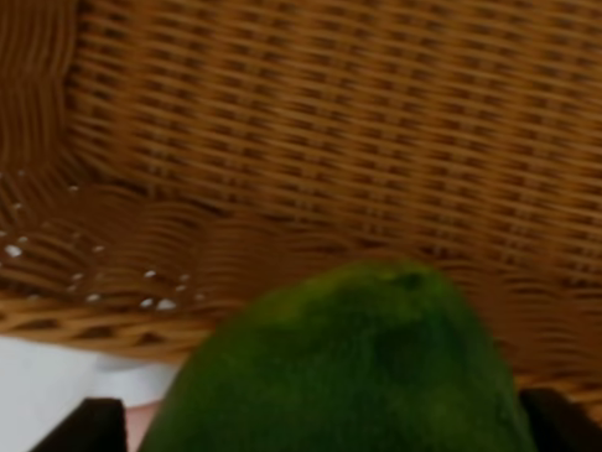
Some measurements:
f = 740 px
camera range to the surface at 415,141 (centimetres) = 25.2
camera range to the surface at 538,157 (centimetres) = 25.4
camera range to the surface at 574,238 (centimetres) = 25.8
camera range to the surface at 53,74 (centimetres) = 23.4
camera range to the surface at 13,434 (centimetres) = 10.3
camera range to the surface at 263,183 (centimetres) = 25.0
